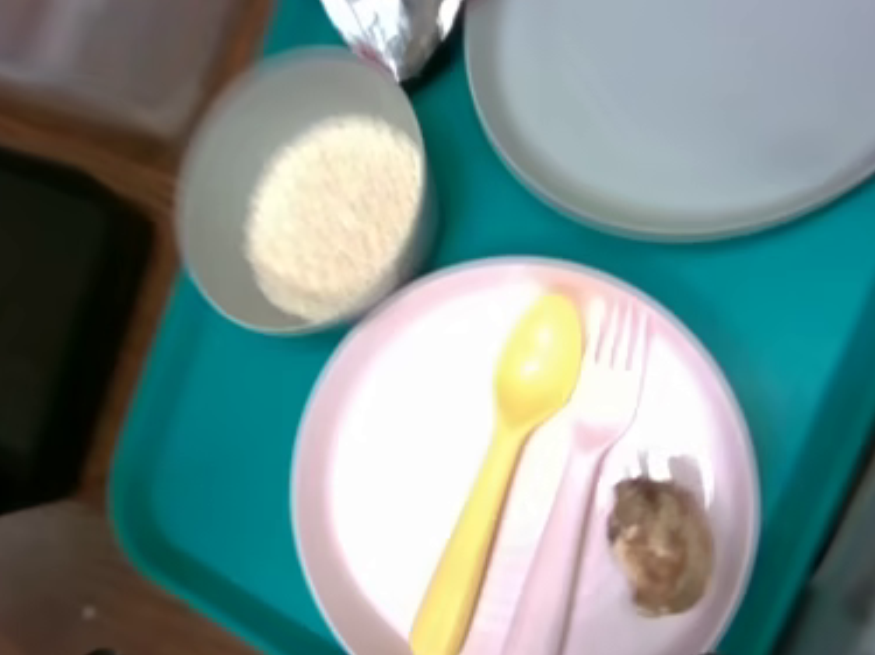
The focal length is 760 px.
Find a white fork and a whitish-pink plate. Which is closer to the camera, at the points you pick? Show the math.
White fork: pixel (607, 395), depth ≈ 29.5 cm
Whitish-pink plate: pixel (400, 413), depth ≈ 33.4 cm
Comparison: 29.5 < 33.4
Answer: white fork
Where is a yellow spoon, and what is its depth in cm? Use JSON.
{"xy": [544, 343], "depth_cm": 30.1}
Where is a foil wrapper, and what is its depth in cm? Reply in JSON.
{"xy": [390, 40], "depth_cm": 32.8}
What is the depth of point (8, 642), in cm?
43.2
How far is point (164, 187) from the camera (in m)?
0.41
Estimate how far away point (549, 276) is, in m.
0.30
